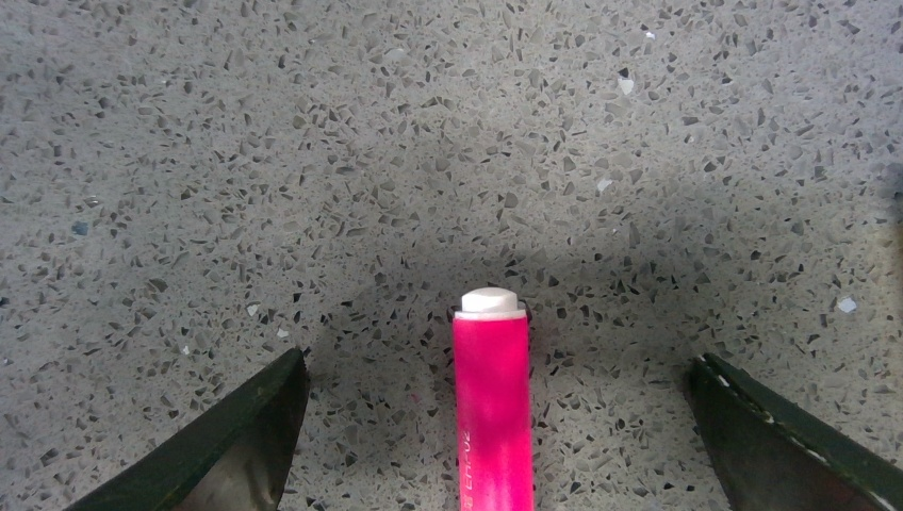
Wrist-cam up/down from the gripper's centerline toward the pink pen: up
